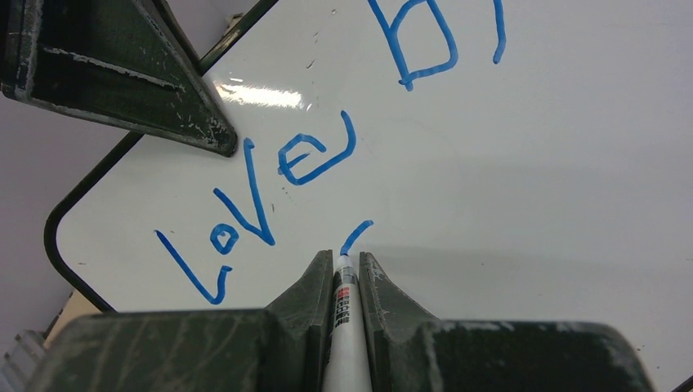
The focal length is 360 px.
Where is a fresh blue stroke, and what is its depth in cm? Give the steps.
Location: (391, 28)
Edge pixels: (389, 45), (446, 23)
Apparent span = sqrt((446 - 389)^2 + (45 - 23)^2) = 61 px
Physical span ≈ 2.9 cm
Distance = focal length * physical span / apparent span = 360 * 2.9 / 61 = 17.1 cm
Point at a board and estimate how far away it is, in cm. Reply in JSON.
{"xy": [472, 122], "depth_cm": 17.2}
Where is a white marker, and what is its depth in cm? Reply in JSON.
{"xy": [347, 373], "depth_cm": 7.5}
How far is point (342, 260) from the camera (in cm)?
17.0
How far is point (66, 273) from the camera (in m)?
0.181
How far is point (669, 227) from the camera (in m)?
0.178
